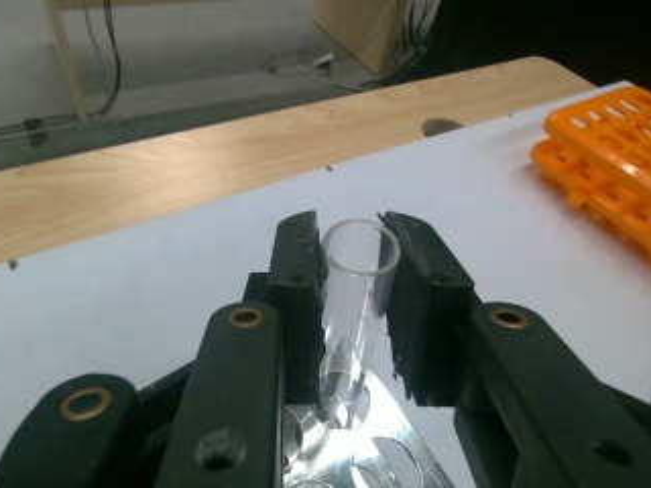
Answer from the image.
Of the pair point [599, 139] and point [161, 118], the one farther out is point [161, 118].
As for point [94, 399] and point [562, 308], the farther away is point [562, 308].
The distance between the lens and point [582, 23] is 1088 mm.
